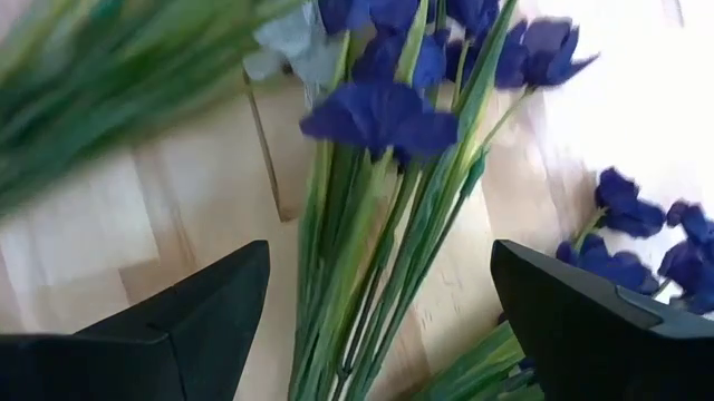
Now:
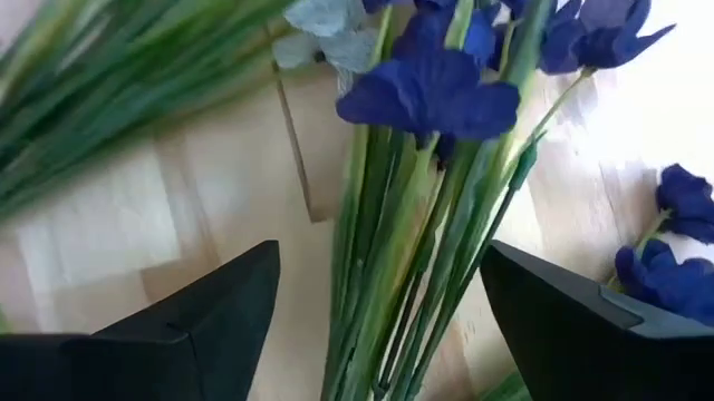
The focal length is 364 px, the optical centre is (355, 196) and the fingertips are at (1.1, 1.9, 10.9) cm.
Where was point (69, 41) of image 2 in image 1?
[47, 54]
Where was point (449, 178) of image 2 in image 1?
[407, 181]
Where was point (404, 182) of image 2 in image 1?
[361, 188]
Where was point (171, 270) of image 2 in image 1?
[148, 268]
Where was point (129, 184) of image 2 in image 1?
[107, 188]
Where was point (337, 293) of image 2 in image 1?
[302, 290]
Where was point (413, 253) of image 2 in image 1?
[376, 247]
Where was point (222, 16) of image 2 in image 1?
[195, 32]
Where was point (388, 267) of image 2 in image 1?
[348, 264]
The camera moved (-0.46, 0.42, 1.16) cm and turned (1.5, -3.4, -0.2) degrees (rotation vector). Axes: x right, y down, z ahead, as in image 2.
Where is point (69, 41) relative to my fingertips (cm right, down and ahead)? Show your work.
Same point in image 1: (47, 54)
Lens distortion: small
With the camera's turn undone = (47, 54) rotated by (-1.5, 3.4, 0.2) degrees = (85, 70)
Disparity in y = 70 - 41 = 29 px
Pixels from centre = 70 - 196 = -126 px
Depth = (focal length * move down - pixels from centre * move ahead) / disparity = (364 * 0.42 - (-126) * 1.16) / 29 = (152.88 - (-146.16)) / 29 = 299.04 / 29 = 10.3 cm
Right of the camera = (x - centre x) * depth / focal length = (69 - 355) * 10.3 / 364 = -8.1 cm
Down from the camera = (y - centre y) * depth / focal length = (41 - 196) * 10.3 / 364 = -4.4 cm
From the fingertips = (right, down, depth) - fingertips = (-8.1, -4.4, 10.3) - (1.1, 1.9, 10.9) = (-9.2, -6.3, -0.6) cm
Is that point where the fingertips would close? no
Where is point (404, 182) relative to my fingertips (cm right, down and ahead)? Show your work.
Same point in image 1: (361, 188)
Lens distortion: small
With the camera's turn undone = (361, 188) rotated by (-1.5, 3.4, 0.2) degrees = (383, 198)
Disparity in x = 383 - 404 = -21 px
Pixels from centre = 383 - 355 = 28 px
Depth = (focal length * move right - pixels from centre * move ahead) / disparity = (364 * (-0.46) - 28 * 1.16) / (-21) = (-167.44 - 32.48) / (-21) = -199.92 / (-21) = 9.5 cm
Right of the camera = (x - centre x) * depth / focal length = (404 - 355) * 9.5 / 364 = 1.3 cm
Down from the camera = (y - centre y) * depth / focal length = (182 - 196) * 9.5 / 364 = -0.4 cm
From the fingertips = (right, down, depth) - fingertips = (1.3, -0.4, 9.5) - (1.1, 1.9, 10.9) = (0.2, -2.3, -1.4) cm
Is that point where the fingertips would close? no
